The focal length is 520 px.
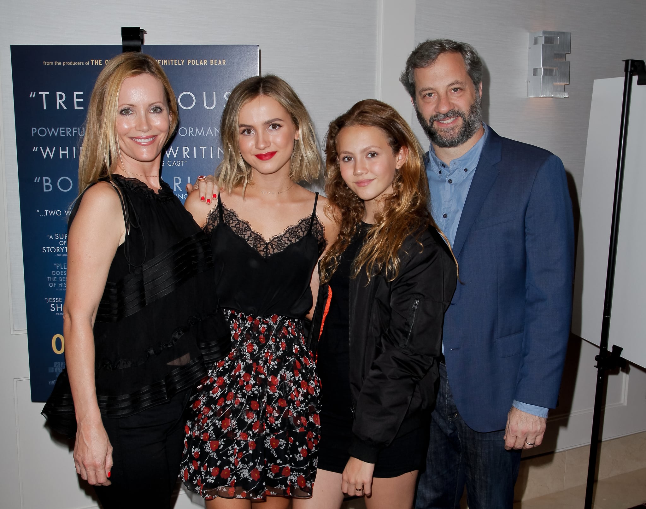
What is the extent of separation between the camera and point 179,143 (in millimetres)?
2311

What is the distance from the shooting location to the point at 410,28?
2.79 meters

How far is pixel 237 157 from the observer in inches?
80.3

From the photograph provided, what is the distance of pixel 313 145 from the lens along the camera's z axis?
6.91ft

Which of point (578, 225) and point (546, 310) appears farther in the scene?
point (578, 225)

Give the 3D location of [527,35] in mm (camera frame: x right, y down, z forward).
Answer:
(1208, -1290, 3094)

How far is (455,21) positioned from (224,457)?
8.30 ft

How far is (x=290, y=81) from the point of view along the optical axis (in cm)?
266

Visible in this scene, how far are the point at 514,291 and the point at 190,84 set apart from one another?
1.56 metres

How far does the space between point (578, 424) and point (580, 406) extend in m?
0.12

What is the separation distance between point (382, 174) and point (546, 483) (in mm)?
2697

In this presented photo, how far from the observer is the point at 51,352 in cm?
228

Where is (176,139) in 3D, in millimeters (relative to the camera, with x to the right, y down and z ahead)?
(-645, -505, 2303)

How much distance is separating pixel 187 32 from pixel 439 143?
134 centimetres

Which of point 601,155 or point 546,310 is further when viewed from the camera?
point 601,155

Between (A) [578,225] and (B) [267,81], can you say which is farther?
(A) [578,225]

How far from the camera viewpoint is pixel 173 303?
1674 millimetres

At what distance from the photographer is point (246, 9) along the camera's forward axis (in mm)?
2531

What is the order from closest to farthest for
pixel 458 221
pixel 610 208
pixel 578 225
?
1. pixel 458 221
2. pixel 610 208
3. pixel 578 225

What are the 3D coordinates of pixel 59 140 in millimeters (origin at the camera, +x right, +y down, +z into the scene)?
(-1103, -476, 2197)

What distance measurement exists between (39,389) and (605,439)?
3.50 meters

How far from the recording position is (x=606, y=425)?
141 inches

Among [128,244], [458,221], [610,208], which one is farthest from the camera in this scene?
[610,208]
